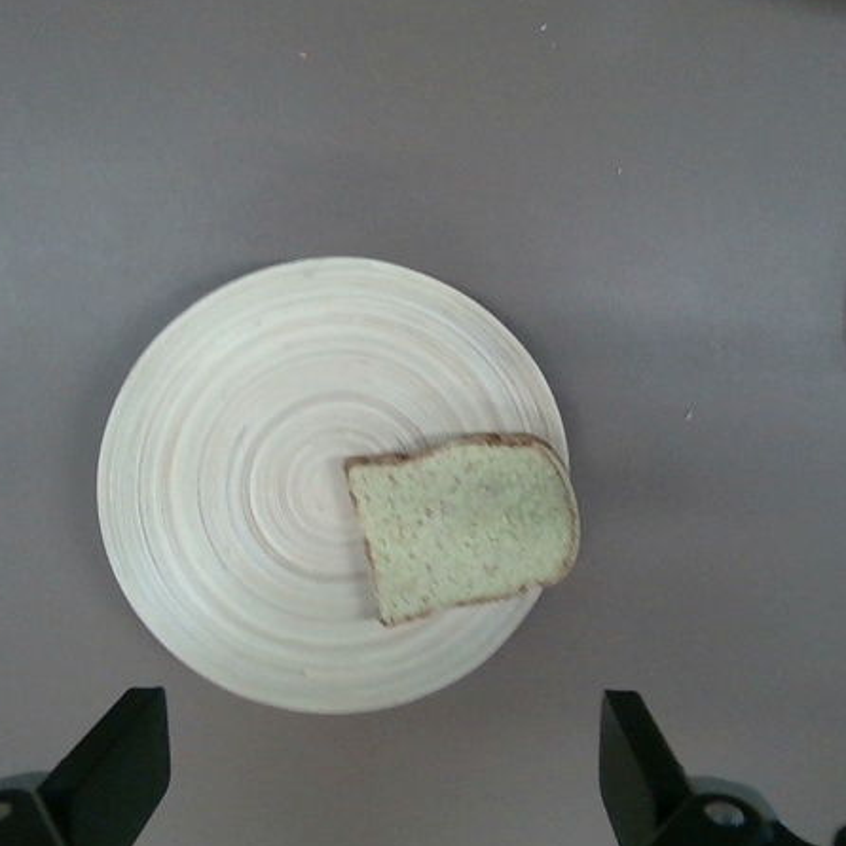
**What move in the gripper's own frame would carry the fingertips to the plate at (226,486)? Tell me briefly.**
Looks like 12.4 centimetres left, 1.4 centimetres up and 31.8 centimetres forward.

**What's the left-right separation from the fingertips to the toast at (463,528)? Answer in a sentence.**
That's 3.1 centimetres right.

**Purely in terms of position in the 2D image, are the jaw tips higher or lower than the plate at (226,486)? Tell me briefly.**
In the 2D image, the jaw tips appear lower than the plate at (226,486).

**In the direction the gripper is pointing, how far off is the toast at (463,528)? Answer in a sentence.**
The toast at (463,528) is 32.2 centimetres ahead.

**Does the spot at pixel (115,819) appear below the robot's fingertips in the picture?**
Yes.

